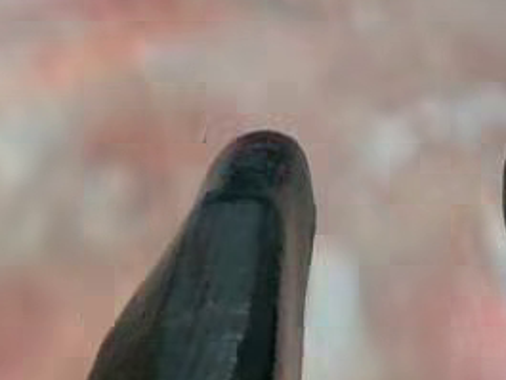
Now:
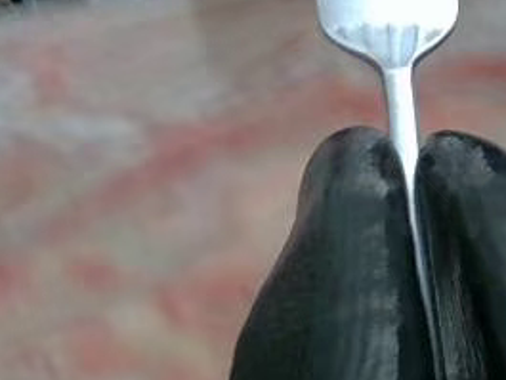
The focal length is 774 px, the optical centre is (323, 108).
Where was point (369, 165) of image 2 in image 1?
on the gripper
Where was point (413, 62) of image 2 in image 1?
moved
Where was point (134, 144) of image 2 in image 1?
out of view
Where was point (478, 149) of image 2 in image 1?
on the gripper
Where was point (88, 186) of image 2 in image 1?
out of view
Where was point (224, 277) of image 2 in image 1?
out of view
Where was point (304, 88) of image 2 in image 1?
out of view
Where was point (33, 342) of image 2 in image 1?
out of view
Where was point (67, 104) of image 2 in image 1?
out of view
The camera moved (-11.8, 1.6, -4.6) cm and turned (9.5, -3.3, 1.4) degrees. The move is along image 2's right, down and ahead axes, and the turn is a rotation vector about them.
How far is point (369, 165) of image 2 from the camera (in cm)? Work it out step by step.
Match in image 1: it moves with the camera, so can't triangulate
Depth by eye ≈ 8.7 cm
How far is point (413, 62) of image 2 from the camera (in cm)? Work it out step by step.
Match in image 1: it moved, so can't triangulate
Depth by eye ≈ 12.1 cm
